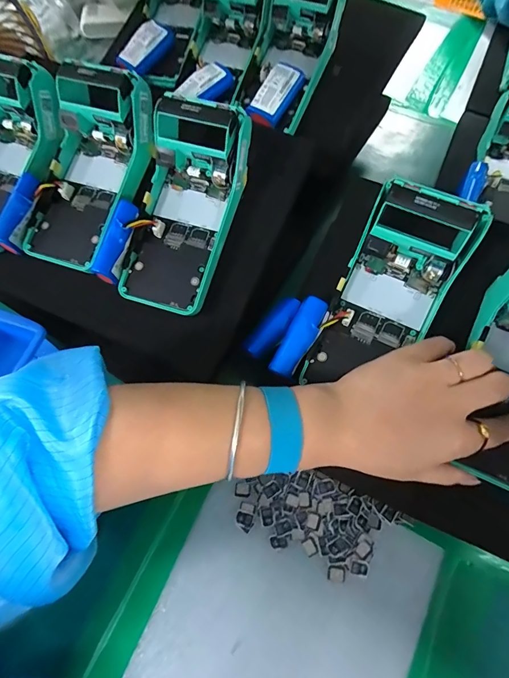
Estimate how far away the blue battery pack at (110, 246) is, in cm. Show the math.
Endpoints: (128, 200), (101, 279)
Physical span ~ 7.2 cm
Span in pixels = sqrt((128 - 101)**2 + (279 - 200)**2) = 83 px
Focal length ~ 360 px
Depth = focal length * physical span / span in pixels = 360 * 7.2 / 83 = 31.2 cm
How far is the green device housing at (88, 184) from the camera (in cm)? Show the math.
Endpoints: (116, 68), (75, 270)
Physical span ~ 18.9 cm
Span in pixels = sqrt((116 - 75)**2 + (270 - 68)**2) = 206 px
Depth = focal length * physical span / span in pixels = 360 * 18.9 / 206 = 33.0 cm
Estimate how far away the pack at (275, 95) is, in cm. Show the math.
Endpoints: (294, 67), (258, 123)
Physical span ~ 7.1 cm
Span in pixels = sqrt((294 - 258)**2 + (123 - 67)**2) = 67 px
Depth = focal length * physical span / span in pixels = 360 * 7.1 / 67 = 38.1 cm
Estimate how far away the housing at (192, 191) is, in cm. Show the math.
Endpoints: (209, 101), (166, 311)
Physical span ~ 18.9 cm
Span in pixels = sqrt((209 - 166)**2 + (311 - 101)**2) = 214 px
Depth = focal length * physical span / span in pixels = 360 * 18.9 / 214 = 31.8 cm
